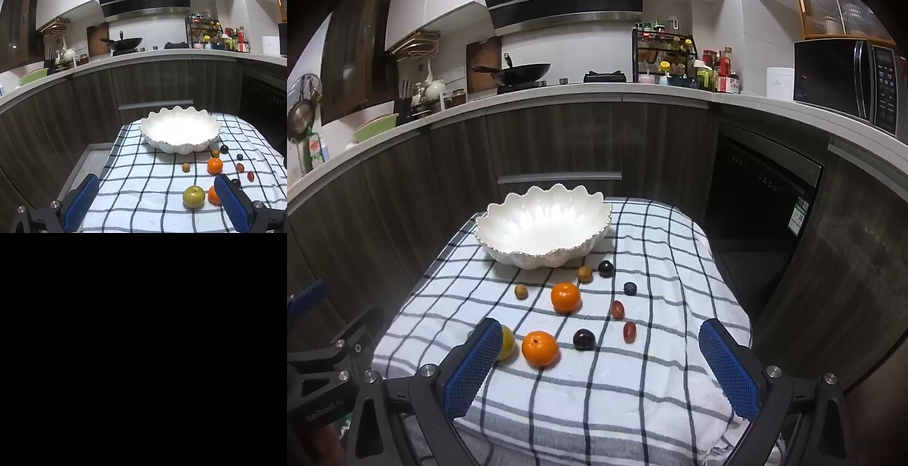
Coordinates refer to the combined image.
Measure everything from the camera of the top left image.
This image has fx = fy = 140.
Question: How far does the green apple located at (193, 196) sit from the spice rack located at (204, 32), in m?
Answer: 1.455 m

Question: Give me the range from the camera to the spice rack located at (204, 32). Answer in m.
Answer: 1.136 m

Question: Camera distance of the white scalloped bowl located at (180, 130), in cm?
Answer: 53.2 cm

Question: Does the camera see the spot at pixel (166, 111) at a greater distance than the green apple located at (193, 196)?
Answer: yes

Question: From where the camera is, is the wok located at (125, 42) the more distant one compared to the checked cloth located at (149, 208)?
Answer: yes

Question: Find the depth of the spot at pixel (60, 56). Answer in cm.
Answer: 131.8 cm

